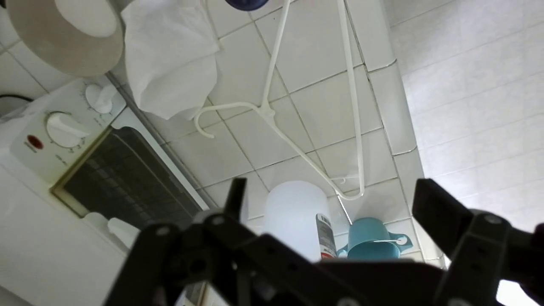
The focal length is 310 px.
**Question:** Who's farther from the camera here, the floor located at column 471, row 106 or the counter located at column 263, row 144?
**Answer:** The floor

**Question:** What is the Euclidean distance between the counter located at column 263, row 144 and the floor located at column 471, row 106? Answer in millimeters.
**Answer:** 1349 millimetres

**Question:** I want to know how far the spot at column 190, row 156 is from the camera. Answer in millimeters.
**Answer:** 533 millimetres

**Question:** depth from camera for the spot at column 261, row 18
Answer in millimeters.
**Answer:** 393 millimetres

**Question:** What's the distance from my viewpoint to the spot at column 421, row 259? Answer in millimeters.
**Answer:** 658 millimetres

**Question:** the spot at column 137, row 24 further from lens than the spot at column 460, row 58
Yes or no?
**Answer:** No

